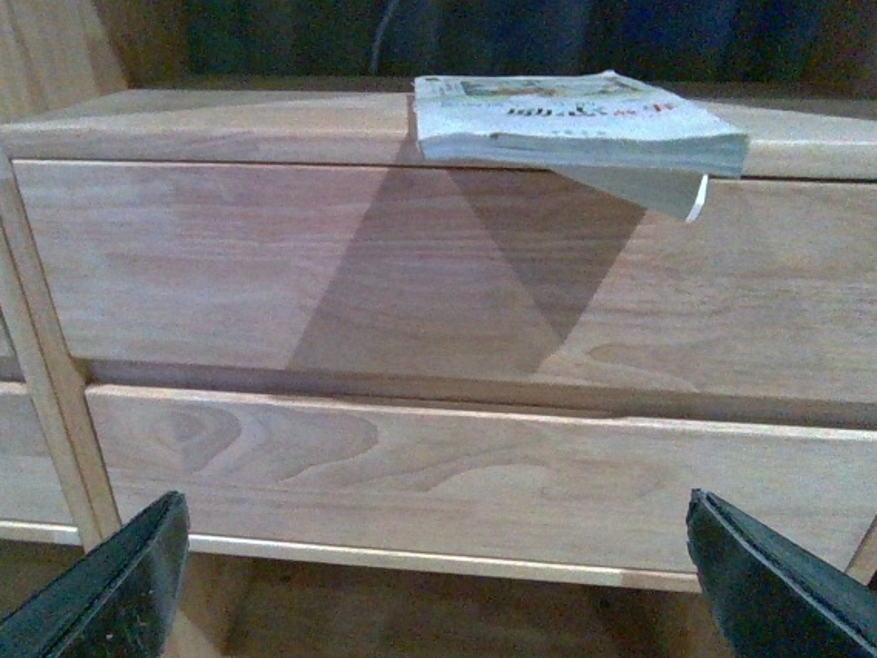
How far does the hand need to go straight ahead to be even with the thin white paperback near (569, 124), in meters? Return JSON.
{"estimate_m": 0.243}
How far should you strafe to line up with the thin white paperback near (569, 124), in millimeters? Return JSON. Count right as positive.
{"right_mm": 81}
